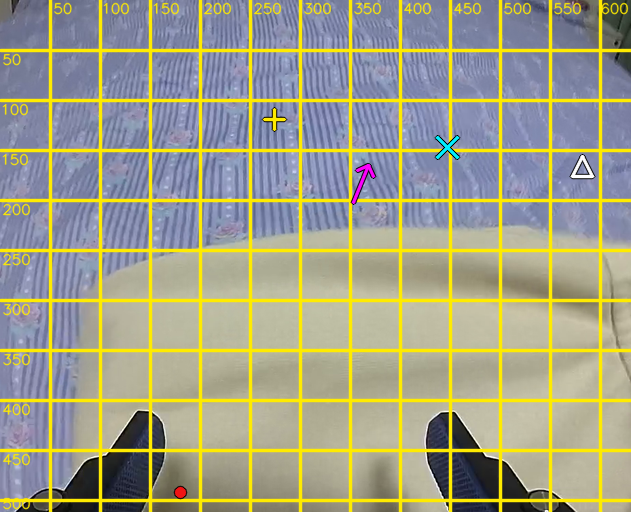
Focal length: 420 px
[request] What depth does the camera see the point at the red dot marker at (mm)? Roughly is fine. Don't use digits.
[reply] one hundred forty-five millimetres
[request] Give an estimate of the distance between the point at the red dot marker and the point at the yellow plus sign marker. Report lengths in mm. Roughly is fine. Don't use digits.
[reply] three hundred twenty-three millimetres
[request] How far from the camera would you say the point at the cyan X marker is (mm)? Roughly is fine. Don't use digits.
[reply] three hundred sixty-nine millimetres
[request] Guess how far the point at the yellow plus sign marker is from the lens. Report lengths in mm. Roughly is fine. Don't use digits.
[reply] three hundred seventy-six millimetres
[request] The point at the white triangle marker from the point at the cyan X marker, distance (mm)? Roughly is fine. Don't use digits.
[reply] one hundred seventy-two millimetres
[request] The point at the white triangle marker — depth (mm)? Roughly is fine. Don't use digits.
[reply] three hundred eighty-eight millimetres
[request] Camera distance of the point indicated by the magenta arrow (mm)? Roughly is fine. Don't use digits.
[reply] three hundred forty-two millimetres
